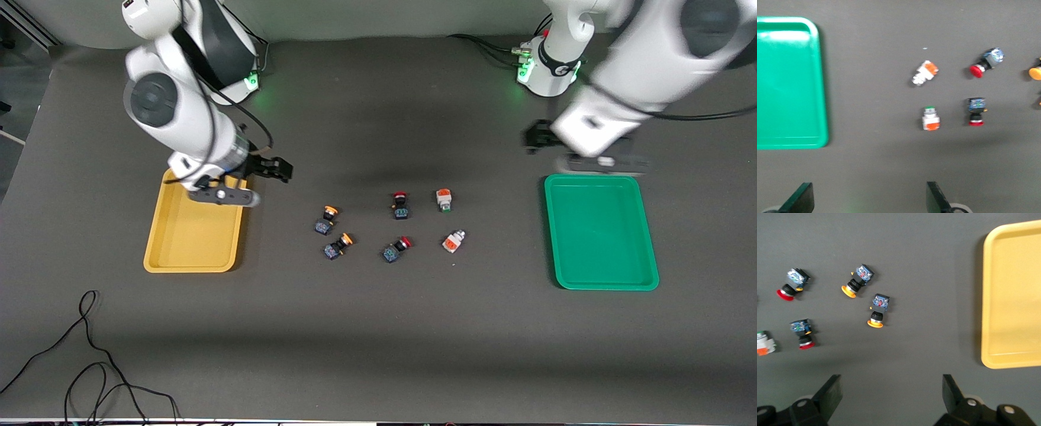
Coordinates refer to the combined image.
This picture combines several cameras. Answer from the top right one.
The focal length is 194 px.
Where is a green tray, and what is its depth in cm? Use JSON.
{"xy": [771, 82], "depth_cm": 50.8}
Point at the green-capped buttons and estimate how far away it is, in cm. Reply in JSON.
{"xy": [931, 120], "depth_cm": 52.0}
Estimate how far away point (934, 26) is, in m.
0.479
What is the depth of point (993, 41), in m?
0.492
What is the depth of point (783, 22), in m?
0.447
